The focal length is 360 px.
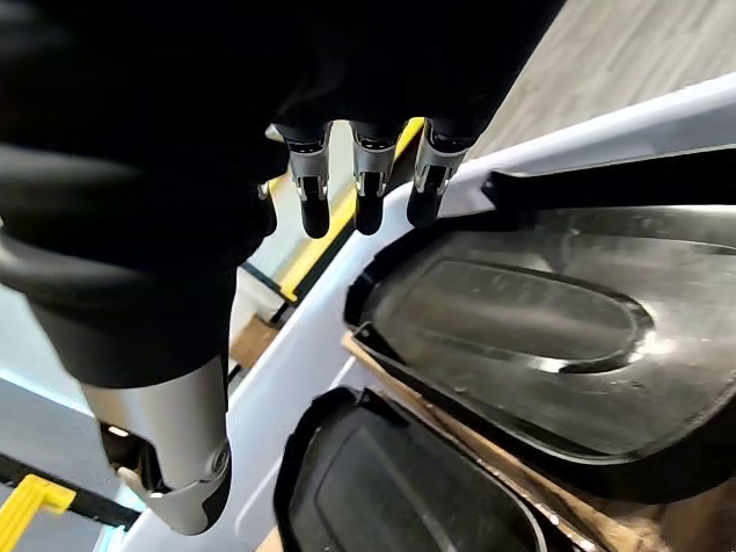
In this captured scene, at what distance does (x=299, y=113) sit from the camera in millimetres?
92

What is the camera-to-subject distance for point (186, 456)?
102 mm

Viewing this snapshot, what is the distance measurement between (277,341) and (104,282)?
28.5 centimetres

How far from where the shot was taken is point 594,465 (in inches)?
4.90

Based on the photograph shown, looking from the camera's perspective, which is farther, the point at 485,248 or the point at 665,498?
the point at 485,248

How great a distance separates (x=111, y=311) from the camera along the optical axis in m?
0.07

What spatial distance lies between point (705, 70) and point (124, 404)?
3.691 feet

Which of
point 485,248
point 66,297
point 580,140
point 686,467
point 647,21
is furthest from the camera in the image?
point 647,21

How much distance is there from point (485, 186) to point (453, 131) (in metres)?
0.19

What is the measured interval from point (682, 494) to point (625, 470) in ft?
0.07

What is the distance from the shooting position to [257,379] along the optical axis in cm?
32.8

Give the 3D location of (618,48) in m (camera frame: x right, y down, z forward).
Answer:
(0.675, -0.614, 1.045)

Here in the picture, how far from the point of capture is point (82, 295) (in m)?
0.06

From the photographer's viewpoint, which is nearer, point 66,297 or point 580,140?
point 66,297

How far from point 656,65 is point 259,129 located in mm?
1176

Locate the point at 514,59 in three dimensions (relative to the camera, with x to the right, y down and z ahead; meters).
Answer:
(0.030, -0.045, 0.080)

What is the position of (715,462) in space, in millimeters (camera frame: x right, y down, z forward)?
(108, 58, 114)

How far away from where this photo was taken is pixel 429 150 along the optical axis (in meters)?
0.14

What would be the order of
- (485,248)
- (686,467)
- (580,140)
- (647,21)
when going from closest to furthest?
(686,467) < (580,140) < (485,248) < (647,21)

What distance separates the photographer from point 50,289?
0.191 feet

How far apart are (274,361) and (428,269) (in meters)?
0.16

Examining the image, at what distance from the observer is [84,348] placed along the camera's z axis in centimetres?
7.0

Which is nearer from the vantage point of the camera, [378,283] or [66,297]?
[66,297]
